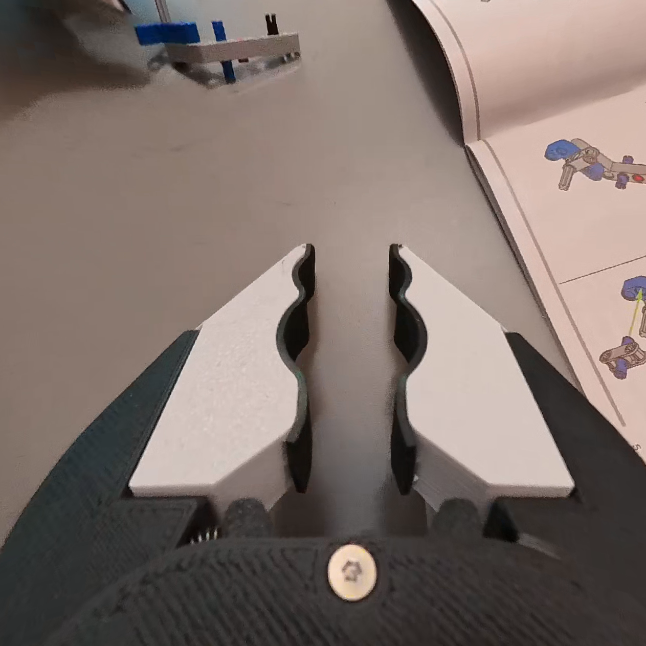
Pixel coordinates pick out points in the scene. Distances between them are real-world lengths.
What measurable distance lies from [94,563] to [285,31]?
22.5cm

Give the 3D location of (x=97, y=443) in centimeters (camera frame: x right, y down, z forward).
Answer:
(-3.7, 1.9, 7.4)

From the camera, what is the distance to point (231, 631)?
49mm

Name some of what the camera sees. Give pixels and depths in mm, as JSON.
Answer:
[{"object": "open instruction booklet", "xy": [605, 166], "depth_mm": 148}, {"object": "assembly", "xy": [228, 44], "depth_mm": 180}]

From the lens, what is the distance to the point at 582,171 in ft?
0.488

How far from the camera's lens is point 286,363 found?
0.284 feet

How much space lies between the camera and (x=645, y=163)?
0.145 metres

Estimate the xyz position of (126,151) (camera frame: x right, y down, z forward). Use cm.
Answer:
(-9.0, -8.2, 19.1)

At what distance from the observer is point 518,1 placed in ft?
0.493

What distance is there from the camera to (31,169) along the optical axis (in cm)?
19.6

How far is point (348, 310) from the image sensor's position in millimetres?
157

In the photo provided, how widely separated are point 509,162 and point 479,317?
95 millimetres

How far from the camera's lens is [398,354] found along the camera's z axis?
151 millimetres
